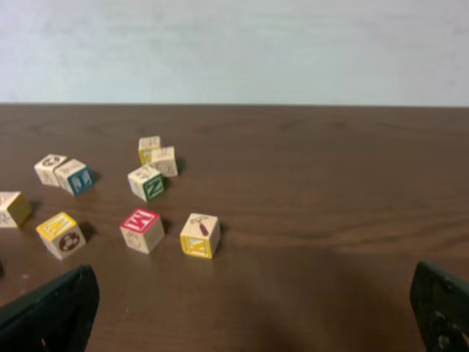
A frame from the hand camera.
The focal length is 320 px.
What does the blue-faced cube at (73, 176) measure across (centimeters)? It measures about 3.8 cm.
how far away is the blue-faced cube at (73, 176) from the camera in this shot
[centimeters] The blue-faced cube at (73, 176) sits about 39.0 cm away.
